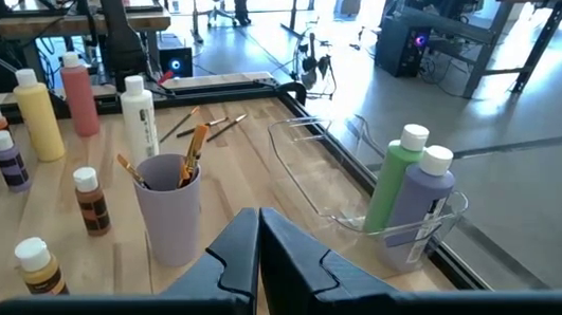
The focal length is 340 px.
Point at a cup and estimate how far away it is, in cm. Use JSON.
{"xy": [168, 204], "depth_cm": 37.5}
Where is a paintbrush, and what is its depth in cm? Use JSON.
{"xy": [195, 109], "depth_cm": 80.9}
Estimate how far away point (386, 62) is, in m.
3.313
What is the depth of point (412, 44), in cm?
305.2
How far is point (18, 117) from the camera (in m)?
0.758
